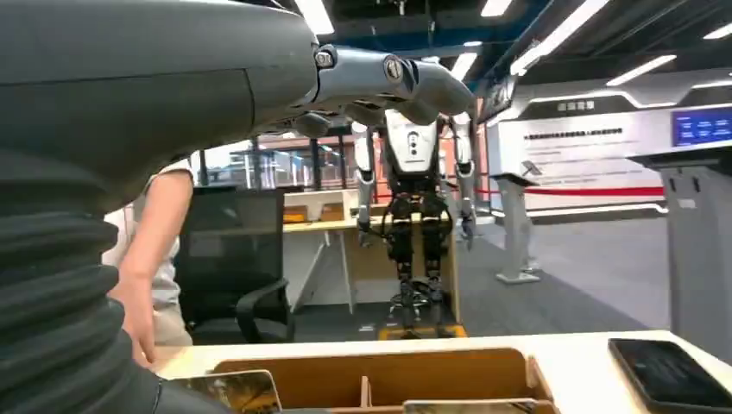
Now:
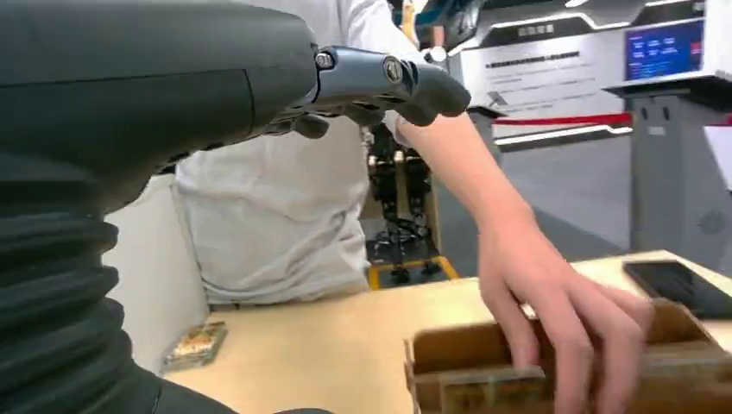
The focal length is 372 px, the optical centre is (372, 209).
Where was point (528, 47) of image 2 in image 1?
[568, 122]
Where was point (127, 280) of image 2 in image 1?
hidden
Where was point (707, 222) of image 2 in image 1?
out of view
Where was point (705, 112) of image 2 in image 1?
out of view
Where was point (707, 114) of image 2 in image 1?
out of view
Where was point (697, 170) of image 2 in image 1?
out of view
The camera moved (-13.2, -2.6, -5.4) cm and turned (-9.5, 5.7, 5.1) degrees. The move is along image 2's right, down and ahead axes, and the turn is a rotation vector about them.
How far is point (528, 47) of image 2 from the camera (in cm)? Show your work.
Same point in image 1: (568, 122)
Lens distortion: small
Without the rotation = (568, 122) rotated by (9.5, -5.7, -5.1) degrees = (521, 43)
Parallax in x = 521 − 528 = -7 px, too small to triangulate
Depth ≈ 559.7 cm
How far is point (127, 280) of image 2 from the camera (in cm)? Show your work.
Same point in image 1: hidden, so can't triangulate
Depth ≈ 44.5 cm
